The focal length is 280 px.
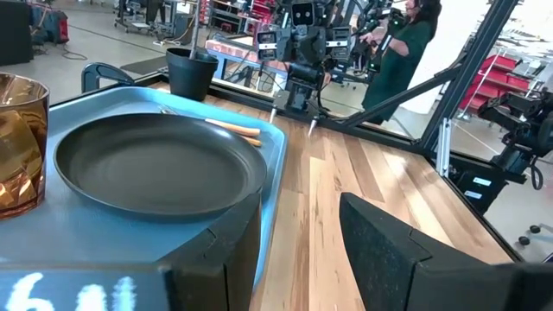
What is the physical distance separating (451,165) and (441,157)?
103 mm

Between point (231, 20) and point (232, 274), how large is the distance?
183.80 inches

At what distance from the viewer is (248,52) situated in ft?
5.646

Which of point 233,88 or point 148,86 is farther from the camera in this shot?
point 233,88

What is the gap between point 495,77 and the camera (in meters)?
4.495

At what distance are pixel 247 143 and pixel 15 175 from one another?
273 millimetres

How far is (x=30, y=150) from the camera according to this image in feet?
0.785

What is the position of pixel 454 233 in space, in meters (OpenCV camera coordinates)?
(0.278, 0.120, 0.438)

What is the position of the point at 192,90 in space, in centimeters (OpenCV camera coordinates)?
(-19.9, -15.6, 64.4)

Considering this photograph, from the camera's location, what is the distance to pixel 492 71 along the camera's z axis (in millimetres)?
4489

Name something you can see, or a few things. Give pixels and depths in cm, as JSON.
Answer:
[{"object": "plate", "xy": [155, 168], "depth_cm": 38.2}]

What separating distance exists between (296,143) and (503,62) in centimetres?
539.5

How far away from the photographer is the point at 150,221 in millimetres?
290

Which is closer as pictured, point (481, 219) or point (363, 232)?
point (363, 232)

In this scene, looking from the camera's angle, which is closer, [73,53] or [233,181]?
[233,181]

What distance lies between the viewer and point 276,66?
1754 mm

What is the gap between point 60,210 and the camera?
27.9 centimetres

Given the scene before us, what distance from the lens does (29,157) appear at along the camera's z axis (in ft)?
0.792
